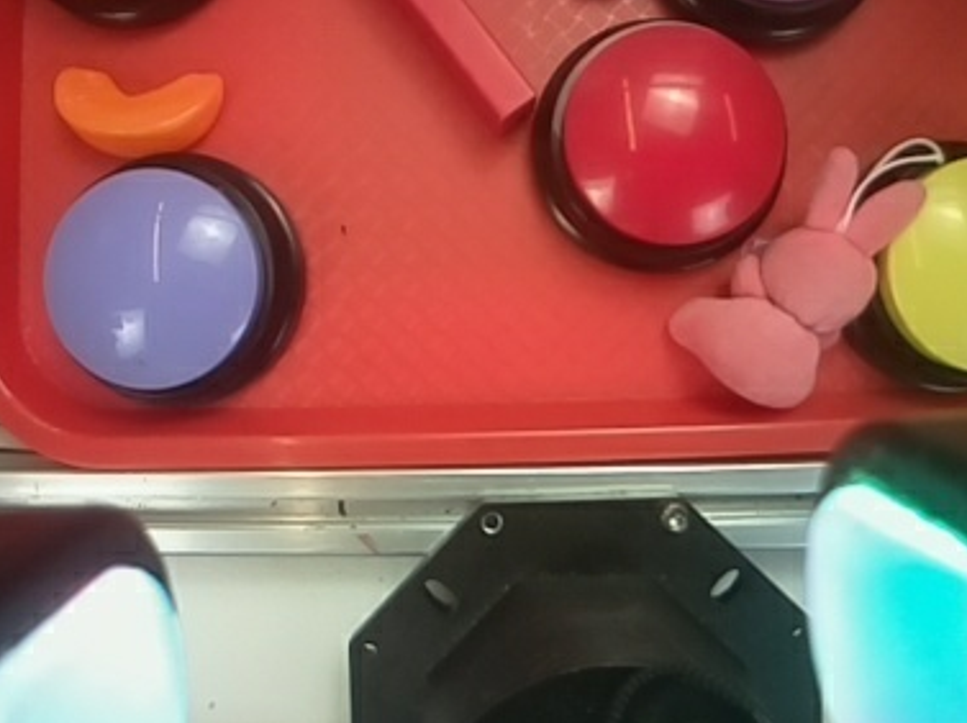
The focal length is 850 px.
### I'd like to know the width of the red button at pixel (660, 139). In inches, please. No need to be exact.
3 inches.

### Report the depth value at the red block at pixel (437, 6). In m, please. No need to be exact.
0.28 meters.

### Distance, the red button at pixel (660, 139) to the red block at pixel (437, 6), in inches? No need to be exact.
3 inches.

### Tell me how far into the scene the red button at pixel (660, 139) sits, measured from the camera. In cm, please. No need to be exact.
27 centimeters.

